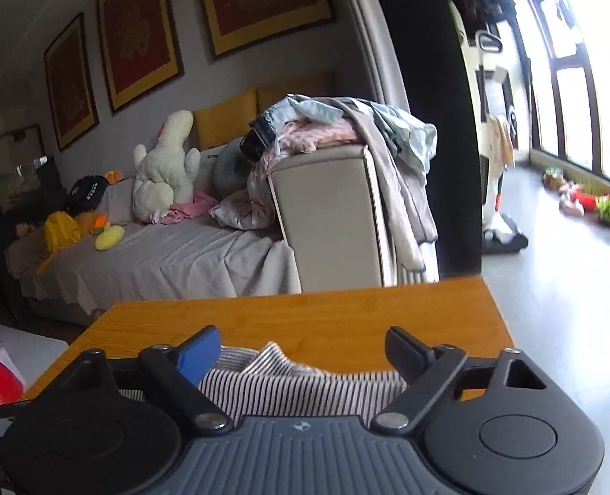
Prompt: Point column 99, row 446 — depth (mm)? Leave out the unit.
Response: 38

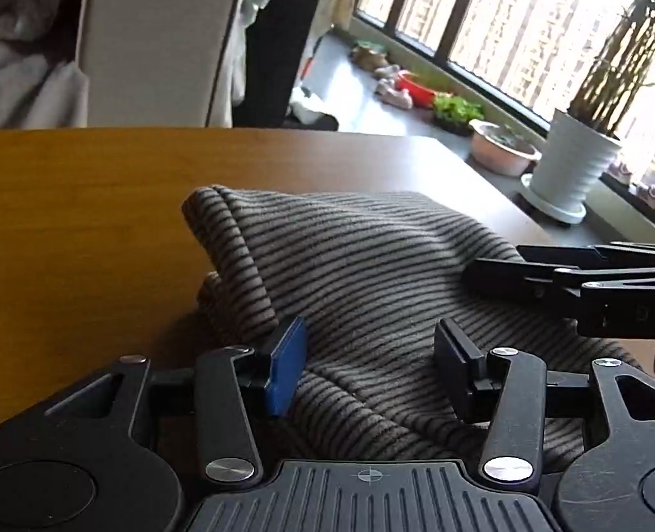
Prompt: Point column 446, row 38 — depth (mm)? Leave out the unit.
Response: 2724

